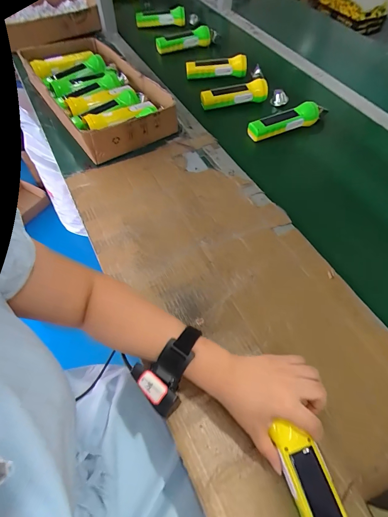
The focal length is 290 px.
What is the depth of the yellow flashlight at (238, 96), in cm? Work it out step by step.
Opposite edges: (200, 99), (268, 89)
Real span ≈ 17.4 cm
Apparent span = √((268 - 200)² + (99 - 89)²) = 69 px
Depth = focal length · real span / apparent span = 290 · 17.4 / 69 = 73.1 cm
